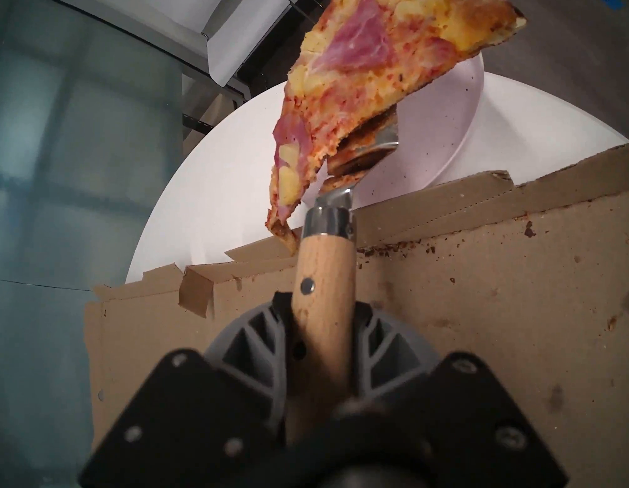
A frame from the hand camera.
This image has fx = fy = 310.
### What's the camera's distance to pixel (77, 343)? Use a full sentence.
Measured from the camera, pixel (77, 343) is 68.0 cm away.

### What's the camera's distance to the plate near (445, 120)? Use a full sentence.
Measured from the camera, the plate near (445, 120) is 19.8 cm away.

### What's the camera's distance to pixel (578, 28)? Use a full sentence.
Measured from the camera, pixel (578, 28) is 66.4 cm away.

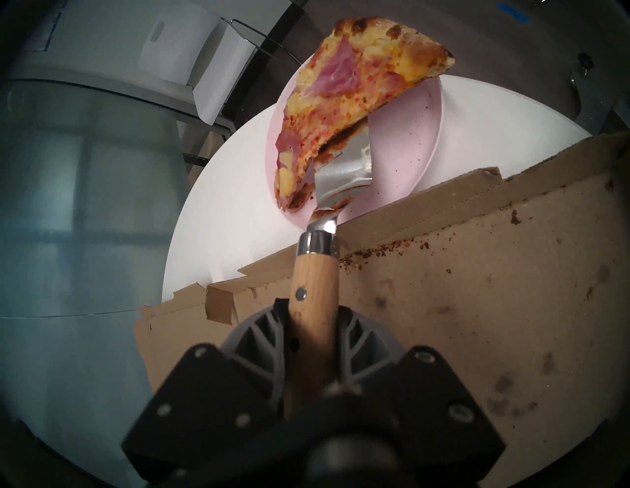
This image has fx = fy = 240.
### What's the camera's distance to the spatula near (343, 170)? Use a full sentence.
Measured from the camera, the spatula near (343, 170) is 14.9 cm away.

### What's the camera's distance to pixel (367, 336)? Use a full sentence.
Measured from the camera, pixel (367, 336) is 9.3 cm away.

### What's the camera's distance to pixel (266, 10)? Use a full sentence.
Measured from the camera, pixel (266, 10) is 118.2 cm away.

